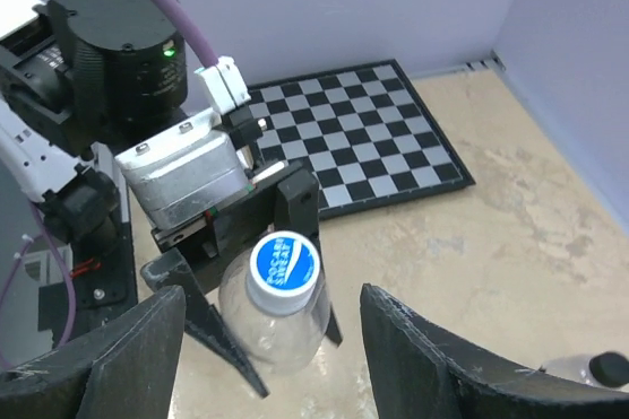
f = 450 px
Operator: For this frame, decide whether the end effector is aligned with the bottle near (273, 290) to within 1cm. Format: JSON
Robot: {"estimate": false}
